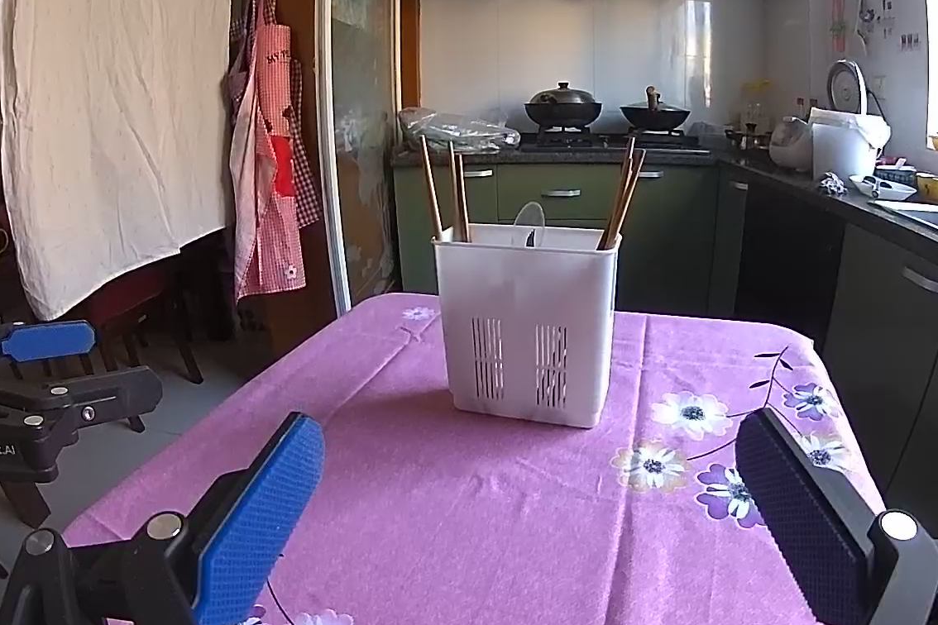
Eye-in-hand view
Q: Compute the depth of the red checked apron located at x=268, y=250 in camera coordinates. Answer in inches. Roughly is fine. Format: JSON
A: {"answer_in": 51}
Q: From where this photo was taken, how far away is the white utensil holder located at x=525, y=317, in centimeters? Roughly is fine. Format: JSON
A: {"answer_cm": 39}
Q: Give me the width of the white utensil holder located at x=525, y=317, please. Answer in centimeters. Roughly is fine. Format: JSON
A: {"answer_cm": 14}
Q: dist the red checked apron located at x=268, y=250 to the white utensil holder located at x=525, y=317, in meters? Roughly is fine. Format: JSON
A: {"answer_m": 1.15}
